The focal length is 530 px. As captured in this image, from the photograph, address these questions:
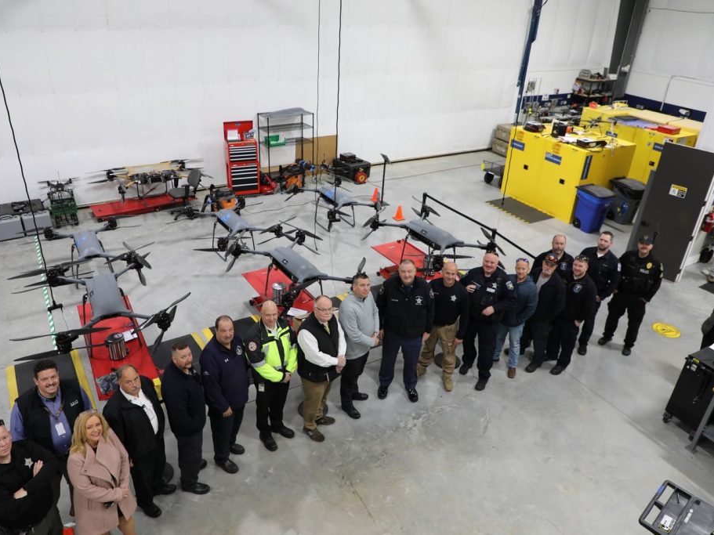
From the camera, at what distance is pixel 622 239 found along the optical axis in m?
11.1

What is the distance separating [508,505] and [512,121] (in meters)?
13.8

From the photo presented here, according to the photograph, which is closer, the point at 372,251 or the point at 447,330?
the point at 447,330

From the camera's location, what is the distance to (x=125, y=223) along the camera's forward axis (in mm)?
10603

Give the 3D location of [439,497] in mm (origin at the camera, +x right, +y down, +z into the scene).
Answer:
(797, 2236, 5178)

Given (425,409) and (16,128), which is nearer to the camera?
(425,409)

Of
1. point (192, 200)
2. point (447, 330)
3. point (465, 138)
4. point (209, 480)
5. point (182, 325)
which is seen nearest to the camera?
point (209, 480)

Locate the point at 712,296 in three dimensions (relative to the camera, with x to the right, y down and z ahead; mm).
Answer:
(5912, 483, 9027)

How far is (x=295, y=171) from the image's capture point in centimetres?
1237

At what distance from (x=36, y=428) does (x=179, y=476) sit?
62.8 inches

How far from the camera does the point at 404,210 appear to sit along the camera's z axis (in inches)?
468

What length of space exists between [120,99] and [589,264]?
930 centimetres

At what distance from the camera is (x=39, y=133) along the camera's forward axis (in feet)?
33.4

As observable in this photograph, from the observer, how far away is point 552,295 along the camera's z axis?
6398 mm

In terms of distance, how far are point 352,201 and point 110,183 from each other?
5358 mm

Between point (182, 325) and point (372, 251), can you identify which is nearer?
point (182, 325)

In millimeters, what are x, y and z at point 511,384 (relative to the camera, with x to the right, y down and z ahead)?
(1949, 1477, 6774)

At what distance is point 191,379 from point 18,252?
6921 mm

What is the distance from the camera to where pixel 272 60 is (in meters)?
11.9

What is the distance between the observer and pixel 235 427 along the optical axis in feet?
17.1

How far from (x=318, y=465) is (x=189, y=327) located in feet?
10.3

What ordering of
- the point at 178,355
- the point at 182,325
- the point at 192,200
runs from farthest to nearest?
the point at 192,200 → the point at 182,325 → the point at 178,355

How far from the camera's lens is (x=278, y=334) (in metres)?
4.96
